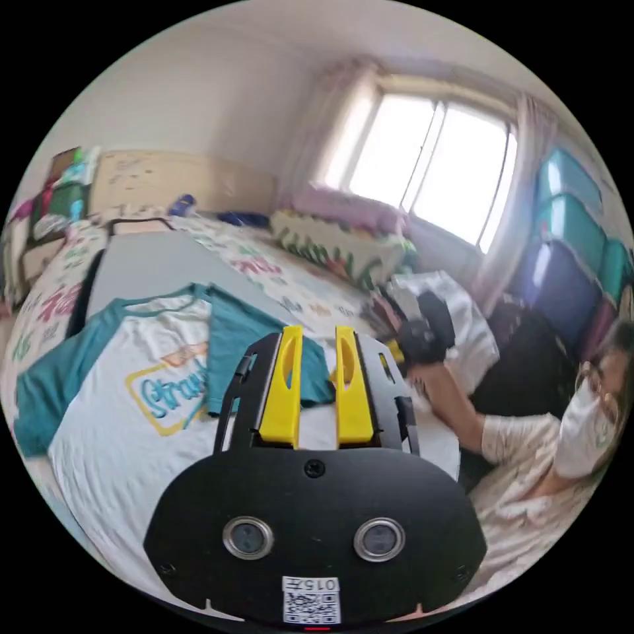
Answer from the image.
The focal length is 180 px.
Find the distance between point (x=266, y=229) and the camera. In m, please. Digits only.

1.940

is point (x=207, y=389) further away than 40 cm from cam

no

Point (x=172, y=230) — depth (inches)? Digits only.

36.4

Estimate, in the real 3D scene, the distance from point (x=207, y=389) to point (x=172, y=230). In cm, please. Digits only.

129.6

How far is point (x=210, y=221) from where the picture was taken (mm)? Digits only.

1485

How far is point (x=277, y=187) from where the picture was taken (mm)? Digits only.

2064

